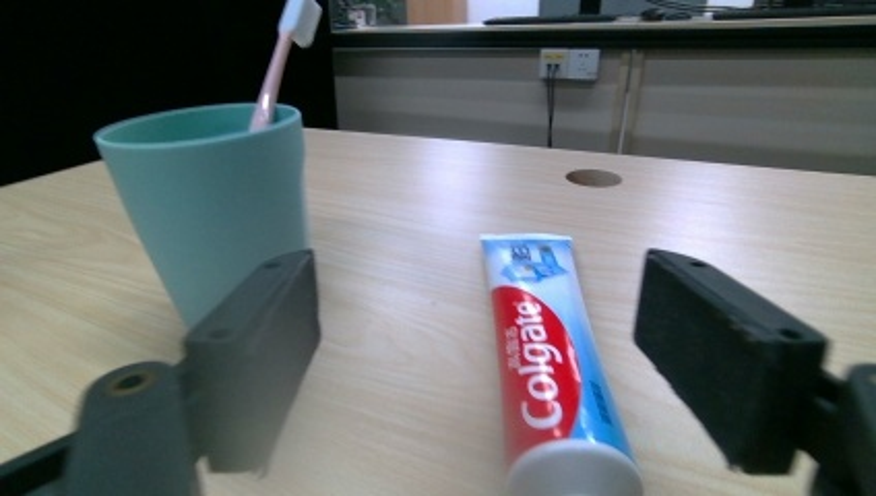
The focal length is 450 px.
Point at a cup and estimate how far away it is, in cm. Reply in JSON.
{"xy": [205, 174], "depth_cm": 17.5}
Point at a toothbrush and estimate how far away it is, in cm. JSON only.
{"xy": [296, 34], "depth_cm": 24.2}
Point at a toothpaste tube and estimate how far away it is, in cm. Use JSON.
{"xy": [567, 449], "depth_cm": 12.0}
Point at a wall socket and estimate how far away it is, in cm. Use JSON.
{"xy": [575, 63], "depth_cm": 129.6}
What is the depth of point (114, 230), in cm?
34.8
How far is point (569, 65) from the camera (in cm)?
130.4
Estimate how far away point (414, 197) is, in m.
0.384
